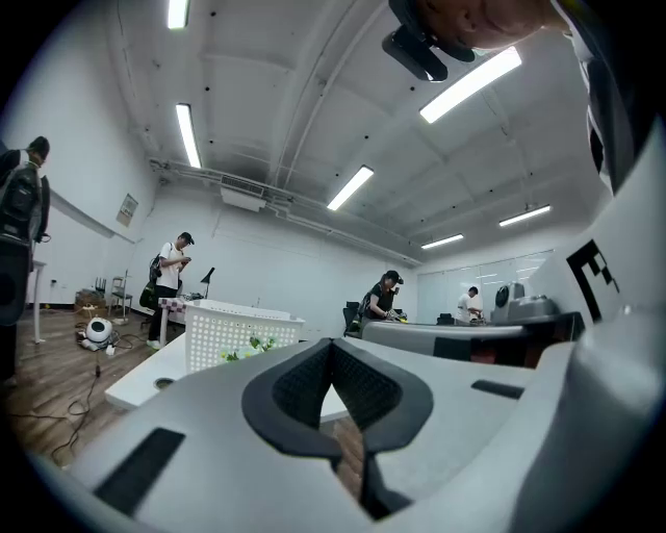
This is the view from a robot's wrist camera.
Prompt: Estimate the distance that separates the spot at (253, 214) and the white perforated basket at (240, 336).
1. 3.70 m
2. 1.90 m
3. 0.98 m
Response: 1.

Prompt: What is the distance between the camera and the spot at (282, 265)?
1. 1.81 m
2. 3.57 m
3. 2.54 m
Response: 2.

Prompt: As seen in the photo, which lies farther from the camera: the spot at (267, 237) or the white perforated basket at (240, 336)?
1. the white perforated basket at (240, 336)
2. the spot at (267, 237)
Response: 2.

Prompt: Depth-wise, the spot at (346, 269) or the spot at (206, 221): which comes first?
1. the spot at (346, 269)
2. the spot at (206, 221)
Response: 2.

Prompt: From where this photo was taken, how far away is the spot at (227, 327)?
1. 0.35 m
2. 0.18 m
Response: 1.

